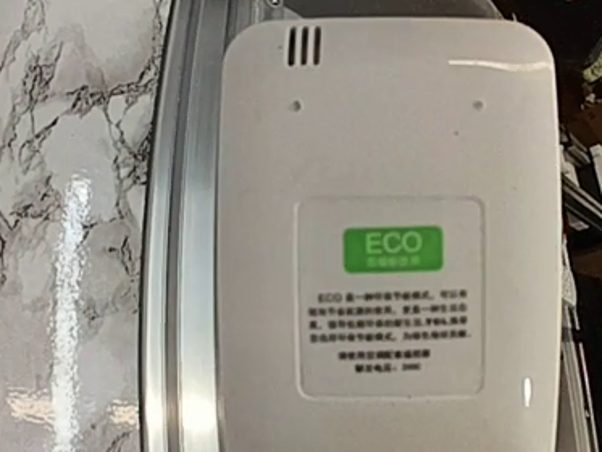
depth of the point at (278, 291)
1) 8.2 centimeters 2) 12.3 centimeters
1) 8.2 centimeters
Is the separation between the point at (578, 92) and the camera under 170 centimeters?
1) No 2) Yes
1) No
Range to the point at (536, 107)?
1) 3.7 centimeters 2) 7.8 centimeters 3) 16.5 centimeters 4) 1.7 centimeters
2) 7.8 centimeters
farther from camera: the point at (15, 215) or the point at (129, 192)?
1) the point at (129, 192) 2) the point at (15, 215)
1) the point at (129, 192)
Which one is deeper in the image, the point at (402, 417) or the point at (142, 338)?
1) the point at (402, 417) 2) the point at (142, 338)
2) the point at (142, 338)
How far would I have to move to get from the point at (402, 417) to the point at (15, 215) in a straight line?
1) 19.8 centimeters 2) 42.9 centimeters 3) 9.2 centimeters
1) 19.8 centimeters
